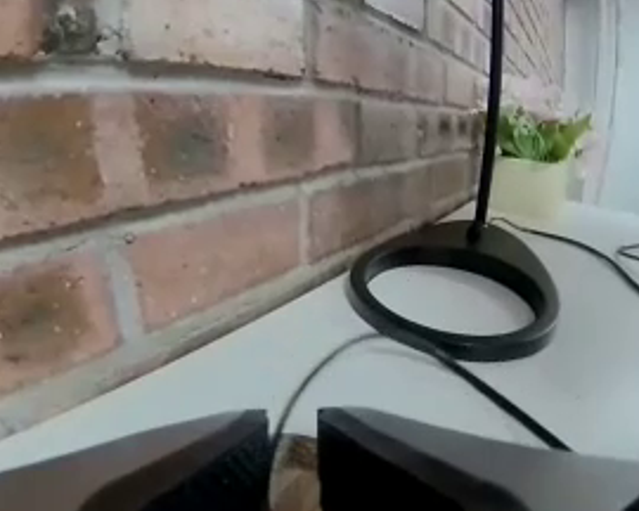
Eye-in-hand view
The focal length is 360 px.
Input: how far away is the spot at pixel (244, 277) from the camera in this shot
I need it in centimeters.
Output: 19.9 centimeters
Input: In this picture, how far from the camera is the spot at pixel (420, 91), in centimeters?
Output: 32.3 centimeters
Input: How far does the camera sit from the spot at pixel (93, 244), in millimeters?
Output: 124 millimeters
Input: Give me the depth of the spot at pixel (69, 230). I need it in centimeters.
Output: 11.5 centimeters
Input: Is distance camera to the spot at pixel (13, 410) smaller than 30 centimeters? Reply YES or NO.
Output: YES
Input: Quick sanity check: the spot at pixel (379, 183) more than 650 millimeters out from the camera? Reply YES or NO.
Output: NO
